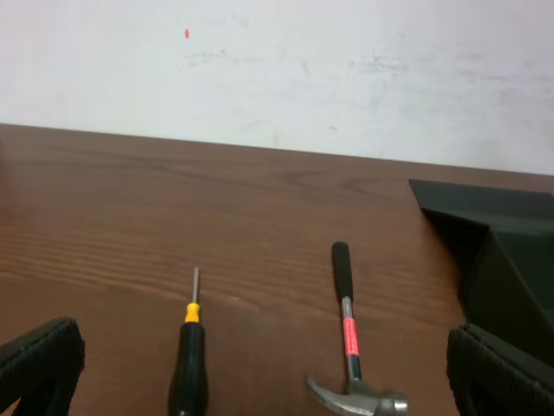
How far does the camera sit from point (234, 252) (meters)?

I'd say 0.392 meters.

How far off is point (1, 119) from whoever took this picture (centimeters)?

66.2 centimeters from the camera.

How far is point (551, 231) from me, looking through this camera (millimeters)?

It's about 310 millimeters away.

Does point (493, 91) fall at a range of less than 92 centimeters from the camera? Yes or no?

yes

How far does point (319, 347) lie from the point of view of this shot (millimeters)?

Somewhere near 297 millimeters.

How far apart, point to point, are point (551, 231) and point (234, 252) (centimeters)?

I'd say 28.2 centimeters.

